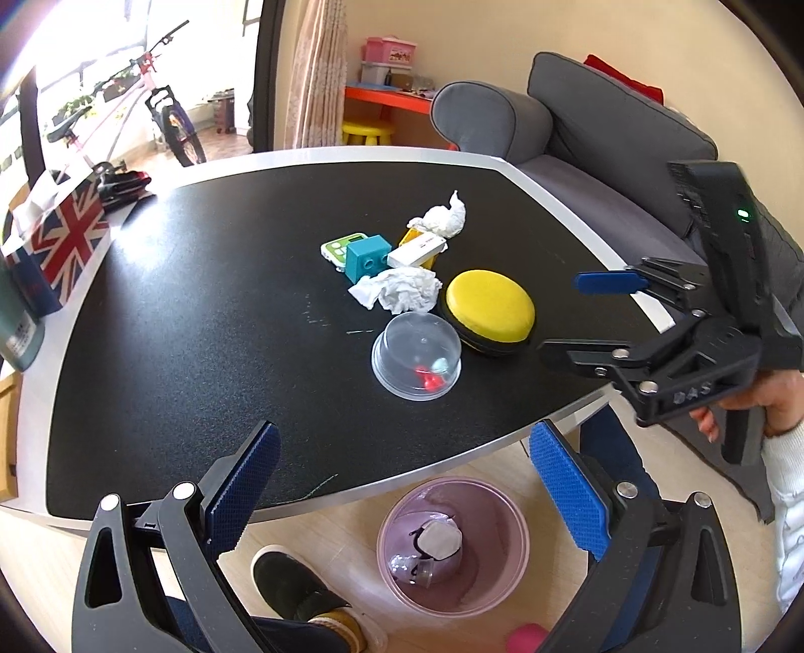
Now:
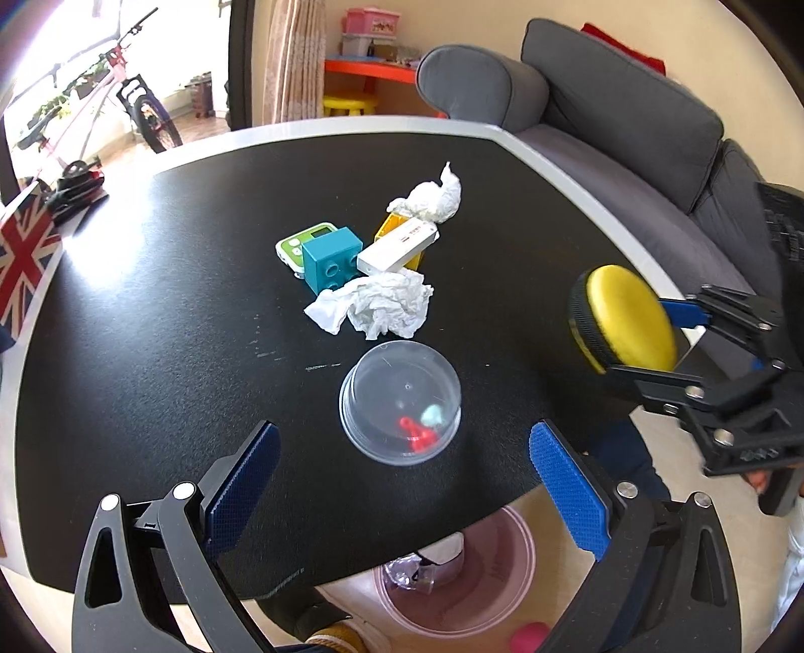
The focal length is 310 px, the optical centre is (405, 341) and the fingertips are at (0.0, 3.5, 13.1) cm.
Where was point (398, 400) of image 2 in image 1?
[416, 353]
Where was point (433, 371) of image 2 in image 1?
[441, 333]
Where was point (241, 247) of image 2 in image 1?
[286, 248]
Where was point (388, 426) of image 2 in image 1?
[409, 367]
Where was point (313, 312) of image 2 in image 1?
[355, 292]
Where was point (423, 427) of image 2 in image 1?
[433, 373]
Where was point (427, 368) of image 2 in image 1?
[437, 330]
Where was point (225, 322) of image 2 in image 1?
[277, 300]
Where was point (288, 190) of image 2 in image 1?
[323, 206]
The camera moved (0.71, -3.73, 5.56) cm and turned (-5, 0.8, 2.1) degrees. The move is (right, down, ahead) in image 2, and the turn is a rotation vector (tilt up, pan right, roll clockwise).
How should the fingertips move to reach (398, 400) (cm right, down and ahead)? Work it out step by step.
Same point in image 1: (416, 353)
Lens distortion: small
Corrected for the turn = (416, 353) rotated by (5, -0.8, -2.1) degrees = (412, 326)
Parallax in y = 326 − 400 = -74 px
Pixels from centre = 326 − 341 = -15 px
Depth = (focal length × move down − pixels from centre × move ahead) / parallax = (310 × (-3.73) − (-15) × 5.56) / (-74) = (-1156.3 − (-83.4)) / (-74) = -1072.9 / (-74) = 14.5 cm
Right of the camera = (x − centre x) × depth / focal length = (398 − 405) × 14.5 / 310 = -0.3 cm
Down from the camera = (y − centre y) × depth / focal length = (400 − 341) × 14.5 / 310 = 2.8 cm
From the fingertips = (right, down, depth) − fingertips = (-0.3, 2.8, 14.5) − (0.0, 3.5, 13.1) = (-0.3, -0.7, 1.4) cm
Between the fingers? no
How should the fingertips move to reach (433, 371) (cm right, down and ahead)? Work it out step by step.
Same point in image 1: (441, 333)
Lens distortion: small
Corrected for the turn = (441, 333) rotated by (5, -0.8, -2.1) degrees = (436, 305)
Parallax in y = 305 − 371 = -66 px
Pixels from centre = 305 − 341 = -36 px
Depth = (focal length × move down − pixels from centre × move ahead) / parallax = (310 × (-3.73) − (-36) × 5.56) / (-66) = (-1156.3 − (-200.16)) / (-66) = -956.14 / (-66) = 14.5 cm
Right of the camera = (x − centre x) × depth / focal length = (433 − 405) × 14.5 / 310 = 1.3 cm
Down from the camera = (y − centre y) × depth / focal length = (371 − 341) × 14.5 / 310 = 1.4 cm
From the fingertips = (right, down, depth) − fingertips = (1.3, 1.4, 14.5) − (0.0, 3.5, 13.1) = (1.3, -2.1, 1.4) cm
Between the fingers? no
